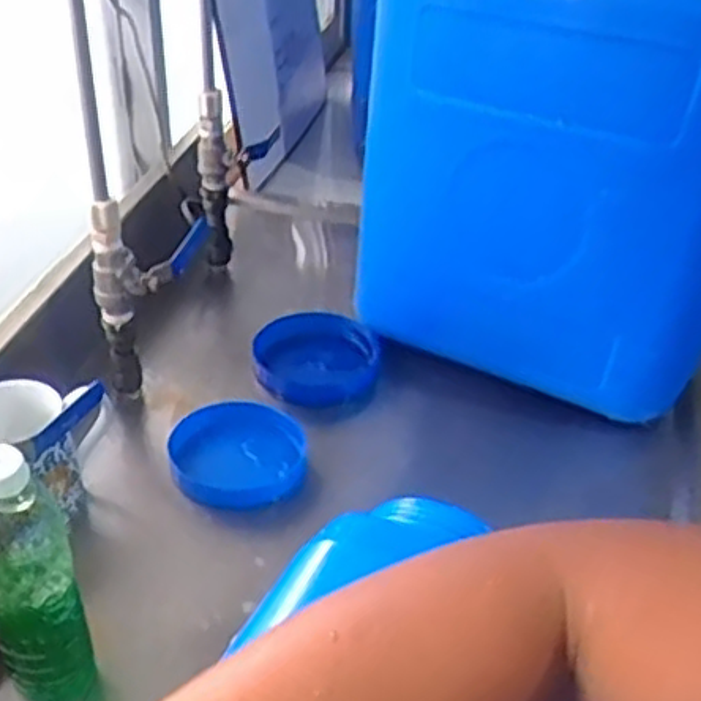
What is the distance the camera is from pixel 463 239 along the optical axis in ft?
2.889

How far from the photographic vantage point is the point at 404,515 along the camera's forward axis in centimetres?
54.8

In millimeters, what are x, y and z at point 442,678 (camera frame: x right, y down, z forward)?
(29, 103, 281)

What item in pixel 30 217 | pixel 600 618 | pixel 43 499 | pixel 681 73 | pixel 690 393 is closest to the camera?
pixel 600 618

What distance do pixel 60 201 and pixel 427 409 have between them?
381 mm

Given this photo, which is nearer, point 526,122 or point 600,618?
point 600,618

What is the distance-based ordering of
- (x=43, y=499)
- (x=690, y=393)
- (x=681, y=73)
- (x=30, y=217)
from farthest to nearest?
(x=690, y=393) → (x=30, y=217) → (x=681, y=73) → (x=43, y=499)

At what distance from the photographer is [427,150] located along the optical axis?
83.0cm

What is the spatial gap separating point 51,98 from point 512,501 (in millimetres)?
501

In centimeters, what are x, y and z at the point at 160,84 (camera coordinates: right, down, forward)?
(-20.7, -27.8, 102.0)

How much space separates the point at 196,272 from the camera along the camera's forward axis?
3.464ft

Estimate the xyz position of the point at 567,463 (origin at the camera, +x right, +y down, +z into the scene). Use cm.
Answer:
(18.7, 10.2, 82.8)

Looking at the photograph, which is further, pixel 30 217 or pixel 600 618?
pixel 30 217

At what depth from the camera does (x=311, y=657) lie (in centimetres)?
28.7

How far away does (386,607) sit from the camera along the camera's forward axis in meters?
0.301

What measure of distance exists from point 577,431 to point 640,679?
0.581 meters

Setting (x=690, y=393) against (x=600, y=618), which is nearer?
(x=600, y=618)

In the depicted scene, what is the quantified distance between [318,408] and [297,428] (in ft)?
0.175

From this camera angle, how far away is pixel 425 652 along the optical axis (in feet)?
0.935

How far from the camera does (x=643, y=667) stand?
276 millimetres

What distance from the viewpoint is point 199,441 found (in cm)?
80.5

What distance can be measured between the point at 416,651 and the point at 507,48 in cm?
57.3

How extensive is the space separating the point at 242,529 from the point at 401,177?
1.130ft
